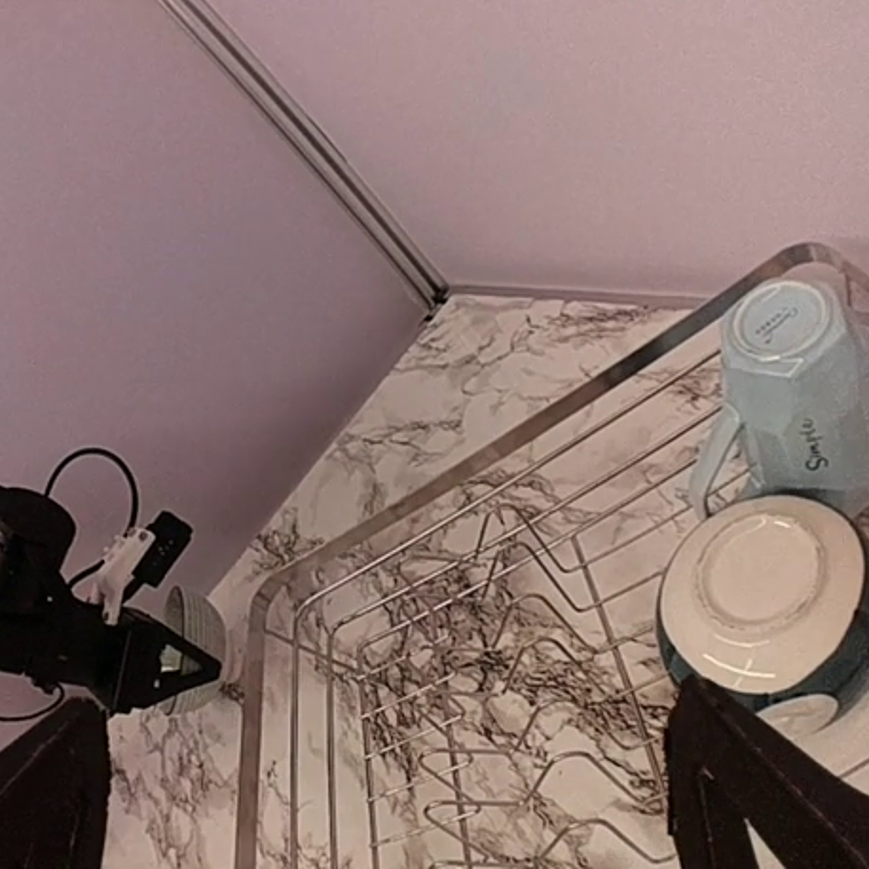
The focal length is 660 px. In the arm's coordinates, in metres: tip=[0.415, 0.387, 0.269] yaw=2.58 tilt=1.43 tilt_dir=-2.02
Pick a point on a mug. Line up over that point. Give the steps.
Mug: pixel (803, 408)
Going straight down, the gripper lands: below the picture
Gap right in the picture: about 0.118 m
Gap up in the picture: about 0.141 m
Picture right, in the arm's axes = (cos(yaw), sin(yaw)) = (cos(2.58), sin(2.58)) = (-0.846, 0.533)
Picture up, in the arm's axes = (-sin(yaw), cos(yaw)) = (-0.533, -0.846)
Move = gap right * picture right + gap up * picture up = 0.118 * (-0.846, 0.533) + 0.141 * (-0.533, -0.846) = (-0.175, -0.056) m
Goal = tip + move = (0.415, 0.387) + (-0.175, -0.056) = (0.240, 0.331) m
Length of the move = sqrt((-0.175)^2 + (-0.056)^2) = 0.184 m
Lined up before the move (within 0.02 m)? 0.184 >= 0.02, so no
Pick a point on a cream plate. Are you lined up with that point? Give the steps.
Cream plate: pixel (761, 585)
Going straight down, the gripper lands: below the picture
Gap right in the picture: about 0.067 m
Gap up in the picture: about 0.094 m
Picture right, in the arm's axes = (cos(yaw), sin(yaw)) = (cos(2.58), sin(2.58)) = (-0.846, 0.533)
Picture up, in the arm's axes = (-sin(yaw), cos(yaw)) = (-0.533, -0.846)
Move = gap right * picture right + gap up * picture up = 0.067 * (-0.846, 0.533) + 0.094 * (-0.533, -0.846) = (-0.107, -0.044) m
Goal = tip + move = (0.415, 0.387) + (-0.107, -0.044) = (0.308, 0.343) m
Length of the move = sqrt((-0.107)^2 + (-0.044)^2) = 0.116 m
Lined up (within 0.02 m)? 0.116 >= 0.02, so no
